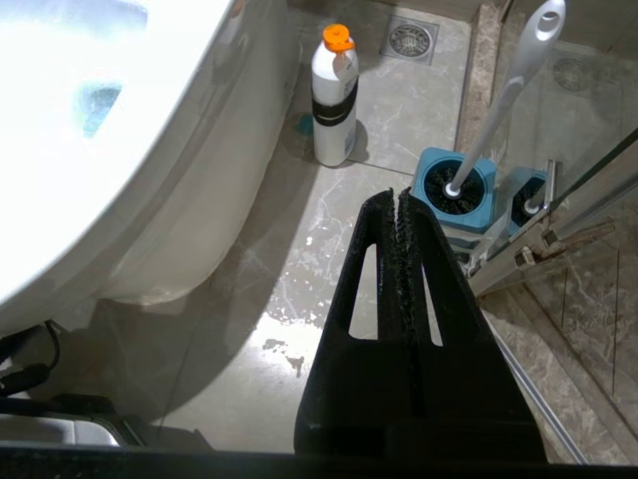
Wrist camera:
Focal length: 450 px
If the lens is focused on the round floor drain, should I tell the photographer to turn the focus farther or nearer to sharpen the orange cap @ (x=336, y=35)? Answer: nearer
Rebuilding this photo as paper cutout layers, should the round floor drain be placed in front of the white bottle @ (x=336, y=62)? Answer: no
